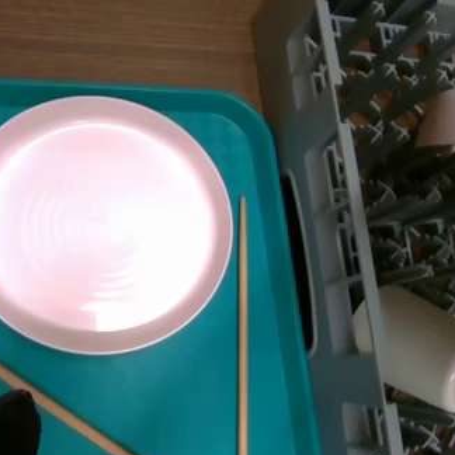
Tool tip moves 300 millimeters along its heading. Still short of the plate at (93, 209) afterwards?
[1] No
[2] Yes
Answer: [1]
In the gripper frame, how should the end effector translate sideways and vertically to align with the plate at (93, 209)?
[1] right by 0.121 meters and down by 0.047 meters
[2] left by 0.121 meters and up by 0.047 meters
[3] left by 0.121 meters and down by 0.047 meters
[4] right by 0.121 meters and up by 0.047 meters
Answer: [3]
